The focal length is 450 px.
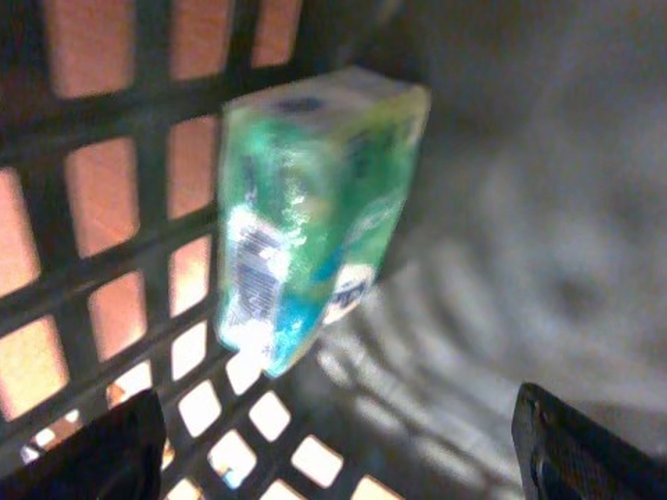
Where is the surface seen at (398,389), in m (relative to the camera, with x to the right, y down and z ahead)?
(0.026, 0.055, 0.178)

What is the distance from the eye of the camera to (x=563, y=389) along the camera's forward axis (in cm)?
14.2

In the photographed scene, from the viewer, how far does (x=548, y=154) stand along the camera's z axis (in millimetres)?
114

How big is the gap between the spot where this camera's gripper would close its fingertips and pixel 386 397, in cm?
9.4

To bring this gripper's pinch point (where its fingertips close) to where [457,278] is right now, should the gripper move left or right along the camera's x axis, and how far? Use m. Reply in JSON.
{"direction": "right", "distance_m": 0.039}

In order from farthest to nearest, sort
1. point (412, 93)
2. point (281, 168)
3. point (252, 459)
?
point (252, 459)
point (412, 93)
point (281, 168)

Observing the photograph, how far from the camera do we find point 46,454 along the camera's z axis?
0.067 m

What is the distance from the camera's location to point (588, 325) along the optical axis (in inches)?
5.05

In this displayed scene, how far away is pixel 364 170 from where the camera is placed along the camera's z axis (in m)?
0.106

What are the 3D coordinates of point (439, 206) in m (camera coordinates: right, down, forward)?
(0.032, -0.013, 0.134)

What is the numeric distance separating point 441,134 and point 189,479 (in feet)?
0.478

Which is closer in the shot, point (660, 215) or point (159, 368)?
point (660, 215)

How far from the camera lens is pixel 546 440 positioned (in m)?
0.080

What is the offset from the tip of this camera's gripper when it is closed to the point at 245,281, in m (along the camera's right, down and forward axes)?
(-0.023, -0.026, 0.021)

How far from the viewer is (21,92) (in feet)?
0.238

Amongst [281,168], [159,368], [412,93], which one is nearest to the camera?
[281,168]

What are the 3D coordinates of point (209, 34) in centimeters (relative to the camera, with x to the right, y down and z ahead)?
(-2.7, -4.6, 9.6)

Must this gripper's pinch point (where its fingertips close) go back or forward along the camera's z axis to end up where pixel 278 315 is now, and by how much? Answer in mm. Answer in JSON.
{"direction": "forward", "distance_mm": 21}

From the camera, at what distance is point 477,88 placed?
11.5 centimetres

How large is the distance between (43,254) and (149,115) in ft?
0.114

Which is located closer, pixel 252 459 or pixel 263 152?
pixel 263 152

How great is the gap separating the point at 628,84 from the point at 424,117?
0.048 meters

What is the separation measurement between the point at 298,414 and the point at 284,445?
1.3 cm

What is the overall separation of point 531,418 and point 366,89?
0.084 m

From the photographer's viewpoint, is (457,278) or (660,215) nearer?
(660,215)

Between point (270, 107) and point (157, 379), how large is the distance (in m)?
0.092

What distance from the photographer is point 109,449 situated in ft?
0.243
